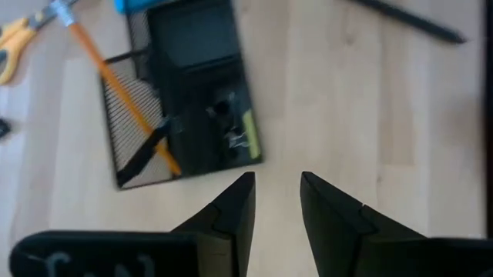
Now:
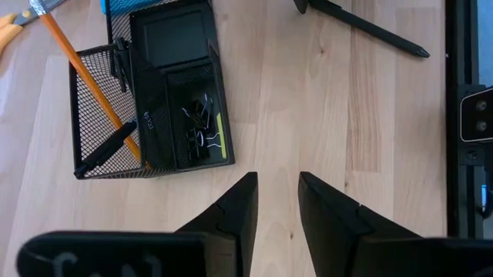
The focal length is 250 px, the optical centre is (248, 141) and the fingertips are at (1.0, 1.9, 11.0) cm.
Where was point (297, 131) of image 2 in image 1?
[326, 125]
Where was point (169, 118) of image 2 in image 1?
[195, 120]
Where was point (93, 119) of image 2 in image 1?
[124, 127]
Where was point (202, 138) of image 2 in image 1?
[229, 138]
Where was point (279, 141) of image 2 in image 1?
[308, 136]
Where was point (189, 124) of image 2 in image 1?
[215, 125]
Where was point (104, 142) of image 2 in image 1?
[137, 151]
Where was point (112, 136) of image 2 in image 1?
[144, 144]
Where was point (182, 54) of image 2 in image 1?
[205, 53]
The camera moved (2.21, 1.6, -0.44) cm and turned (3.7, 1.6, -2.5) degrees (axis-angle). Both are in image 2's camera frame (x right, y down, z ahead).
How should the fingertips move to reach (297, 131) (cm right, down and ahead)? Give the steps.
Same point in image 1: (326, 125)
Lens distortion: small
With the camera's turn undone = (326, 125) rotated by (-3.7, -1.6, 2.5) degrees = (319, 144)
Parallax in x = 319 - 297 = 22 px
Pixels from centre = 319 - 248 = 71 px
Depth = (focal length · move right - pixels from centre · move ahead) / parallax = (250 · 2.21 - 71 · (-0.44)) / 22 = (552.5 - (-31.24)) / 22 = 583.74 / 22 = 26.5 cm
Right of the camera = (x - centre x) · depth / focal length = (297 - 248) · 26.5 / 250 = 5.2 cm
Down from the camera = (y - centre y) · depth / focal length = (131 - 141) · 26.5 / 250 = -1.1 cm
Offset = (right, down, depth) - fingertips = (5.2, -1.1, 26.5) - (1.0, 1.9, 11.0) = (4.2, -3.0, 15.5) cm
If I closed now, would that point be between the fingertips? no
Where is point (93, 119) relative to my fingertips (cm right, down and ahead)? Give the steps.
Same point in image 1: (124, 127)
Lens distortion: small
With the camera's turn undone = (124, 127) rotated by (-3.7, -1.6, 2.5) degrees = (116, 137)
Parallax in x = 116 - 93 = 23 px
Pixels from centre = 116 - 248 = -132 px
Depth = (focal length · move right - pixels from centre · move ahead) / parallax = (250 · 2.21 - (-132) · (-0.44)) / 23 = (552.5 - 58.08) / 23 = 494.42 / 23 = 21.5 cm
Right of the camera ≈ -13.5 cm
Down from the camera ≈ -1.9 cm
Offset = (right, down, depth) - fingertips = (-13.5, -1.9, 21.5) - (1.0, 1.9, 11.0) = (-14.5, -3.8, 10.5) cm
If I closed now, would that point be between the fingertips? no
